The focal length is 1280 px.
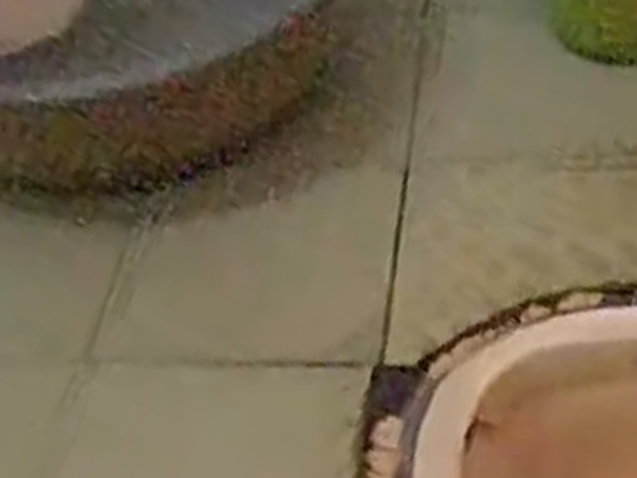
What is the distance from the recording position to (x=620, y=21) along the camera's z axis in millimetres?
1002

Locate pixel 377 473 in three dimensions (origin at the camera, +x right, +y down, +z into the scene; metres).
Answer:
(0.037, 0.149, 0.817)

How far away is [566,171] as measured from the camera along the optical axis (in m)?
0.994

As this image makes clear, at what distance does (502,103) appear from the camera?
1019 millimetres

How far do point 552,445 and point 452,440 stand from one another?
0.324ft

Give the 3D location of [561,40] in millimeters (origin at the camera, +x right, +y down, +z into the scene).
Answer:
(193, -159, 1015)

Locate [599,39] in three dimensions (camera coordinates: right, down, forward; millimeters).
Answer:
(223, -160, 1008)

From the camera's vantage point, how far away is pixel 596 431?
2.999ft

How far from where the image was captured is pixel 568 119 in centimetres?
101.1

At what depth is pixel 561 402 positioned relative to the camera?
898 millimetres

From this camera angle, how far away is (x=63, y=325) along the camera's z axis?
1.040m

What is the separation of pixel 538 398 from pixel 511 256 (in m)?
0.142

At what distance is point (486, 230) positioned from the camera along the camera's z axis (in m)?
1.003

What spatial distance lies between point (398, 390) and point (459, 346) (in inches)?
2.05

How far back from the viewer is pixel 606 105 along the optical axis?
1.002m
